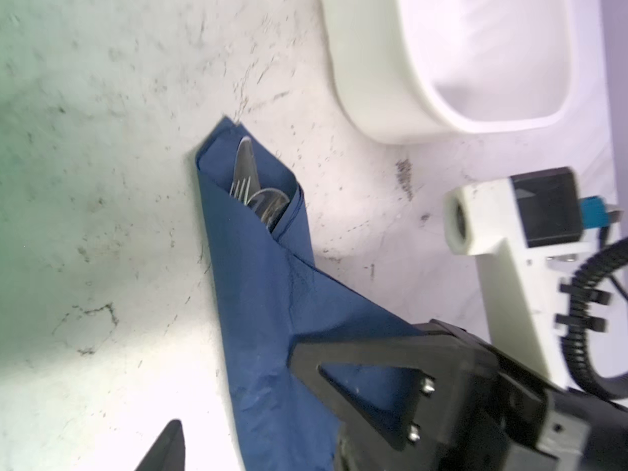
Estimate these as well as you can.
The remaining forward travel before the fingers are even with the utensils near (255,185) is 12 cm.
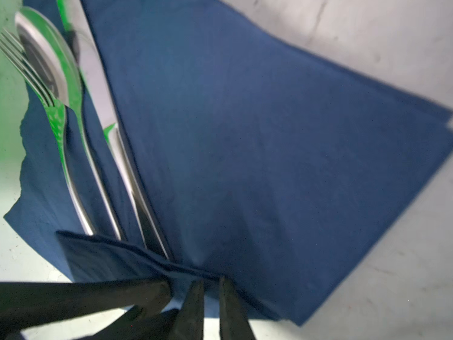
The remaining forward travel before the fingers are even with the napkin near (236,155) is 1 cm.
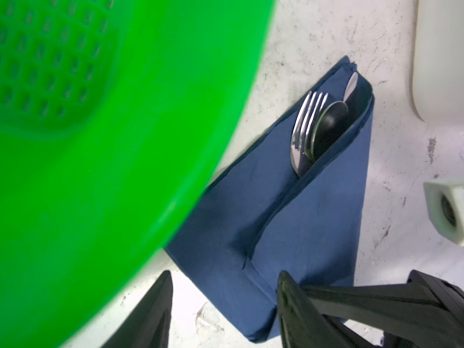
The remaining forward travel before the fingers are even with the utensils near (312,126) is 9 cm.
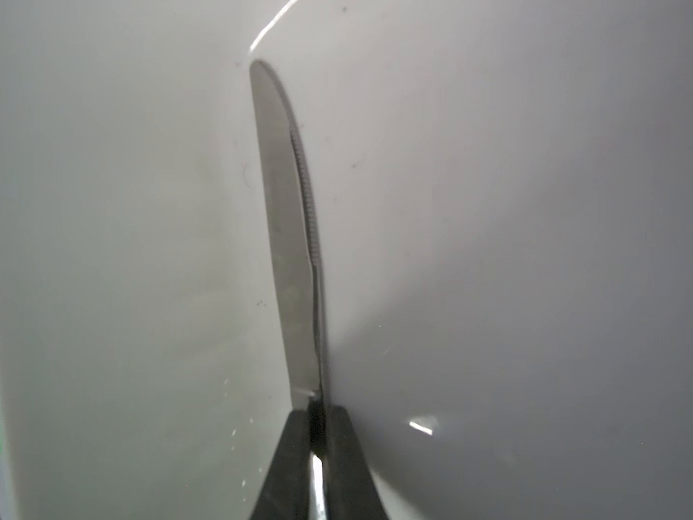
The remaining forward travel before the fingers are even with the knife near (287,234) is 3 cm.
